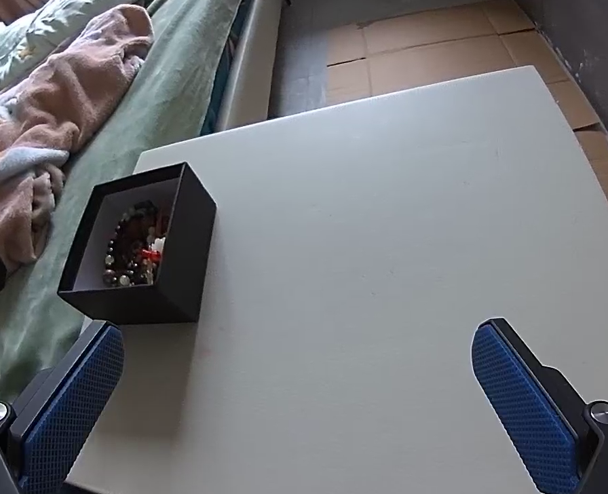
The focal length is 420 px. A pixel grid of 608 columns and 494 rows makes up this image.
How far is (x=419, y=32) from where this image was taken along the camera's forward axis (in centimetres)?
115.1

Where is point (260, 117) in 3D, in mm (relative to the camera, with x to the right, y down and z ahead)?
(-98, -296, 921)

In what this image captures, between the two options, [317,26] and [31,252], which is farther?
[317,26]

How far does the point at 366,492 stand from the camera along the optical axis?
206 mm

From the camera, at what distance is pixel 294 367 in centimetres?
26.6

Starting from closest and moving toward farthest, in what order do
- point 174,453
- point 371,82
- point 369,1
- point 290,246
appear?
point 174,453 → point 290,246 → point 371,82 → point 369,1

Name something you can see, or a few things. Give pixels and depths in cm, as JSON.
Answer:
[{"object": "box", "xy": [148, 254], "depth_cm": 30.2}]

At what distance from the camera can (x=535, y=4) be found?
37.09 inches

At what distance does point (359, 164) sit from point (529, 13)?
45.00 inches

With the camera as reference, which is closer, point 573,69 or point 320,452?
point 320,452

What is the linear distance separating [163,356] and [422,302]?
7.54 inches

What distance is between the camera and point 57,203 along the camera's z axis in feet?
1.514

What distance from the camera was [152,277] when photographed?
304 mm

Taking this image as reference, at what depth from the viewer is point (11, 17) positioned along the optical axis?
4.853 ft

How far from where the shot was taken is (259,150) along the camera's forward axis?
0.391 meters

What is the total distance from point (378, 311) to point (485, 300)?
7.0cm

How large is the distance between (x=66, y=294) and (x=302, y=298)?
0.183 metres

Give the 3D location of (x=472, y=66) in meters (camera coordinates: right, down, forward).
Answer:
(0.464, -0.481, 0.995)
